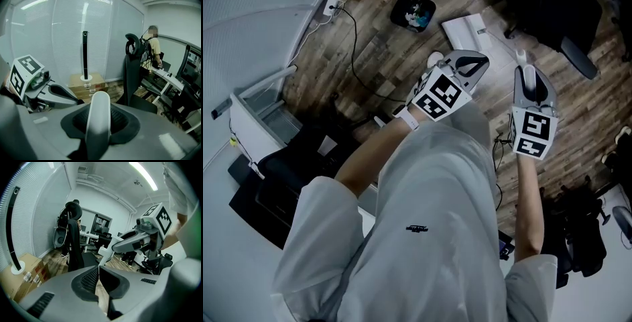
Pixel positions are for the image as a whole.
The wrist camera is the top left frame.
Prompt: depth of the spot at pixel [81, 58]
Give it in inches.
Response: 43.1 inches

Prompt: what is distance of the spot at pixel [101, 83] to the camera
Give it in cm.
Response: 104.2 centimeters

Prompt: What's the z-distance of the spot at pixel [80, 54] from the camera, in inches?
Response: 41.0 inches

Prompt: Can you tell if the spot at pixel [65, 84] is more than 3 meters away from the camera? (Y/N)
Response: N

